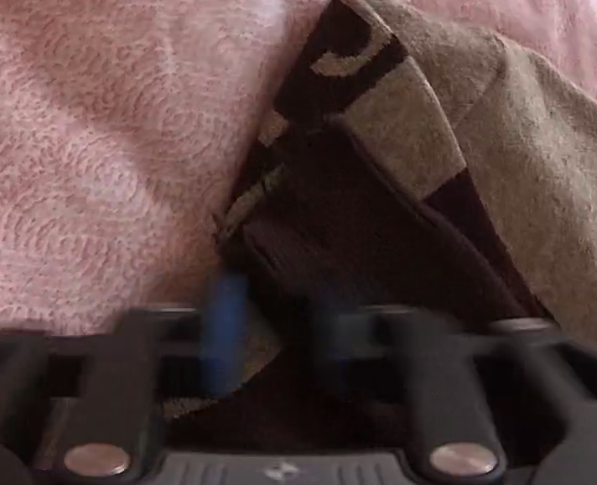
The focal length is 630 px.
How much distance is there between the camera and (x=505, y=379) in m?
0.089

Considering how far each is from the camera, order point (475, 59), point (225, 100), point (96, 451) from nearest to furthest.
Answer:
point (96, 451) → point (225, 100) → point (475, 59)

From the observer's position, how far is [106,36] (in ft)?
0.551

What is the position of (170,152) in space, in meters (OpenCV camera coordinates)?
(-0.037, -0.026, 0.179)

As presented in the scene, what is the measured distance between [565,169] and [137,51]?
172 mm

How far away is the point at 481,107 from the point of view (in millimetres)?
216

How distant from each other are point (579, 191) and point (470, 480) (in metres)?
0.210

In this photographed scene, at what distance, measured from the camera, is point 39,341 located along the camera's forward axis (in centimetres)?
9.1

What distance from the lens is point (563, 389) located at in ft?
0.253

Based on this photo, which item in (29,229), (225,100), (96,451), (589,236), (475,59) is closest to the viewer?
(96,451)

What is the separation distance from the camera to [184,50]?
180 millimetres

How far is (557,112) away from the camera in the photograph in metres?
0.248

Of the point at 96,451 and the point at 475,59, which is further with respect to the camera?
the point at 475,59

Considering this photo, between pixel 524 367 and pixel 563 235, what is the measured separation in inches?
6.81

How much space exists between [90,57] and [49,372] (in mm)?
109

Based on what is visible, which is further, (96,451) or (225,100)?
(225,100)

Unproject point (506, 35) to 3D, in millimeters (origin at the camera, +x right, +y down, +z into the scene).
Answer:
(93, -89, 256)

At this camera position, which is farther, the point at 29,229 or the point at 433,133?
the point at 433,133

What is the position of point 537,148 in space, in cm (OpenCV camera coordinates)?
(9.3, -3.4, 22.9)

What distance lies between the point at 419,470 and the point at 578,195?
0.687 feet

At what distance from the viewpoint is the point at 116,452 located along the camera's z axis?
0.216 feet

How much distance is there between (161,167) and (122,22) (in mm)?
44

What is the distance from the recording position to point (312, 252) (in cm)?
17.0
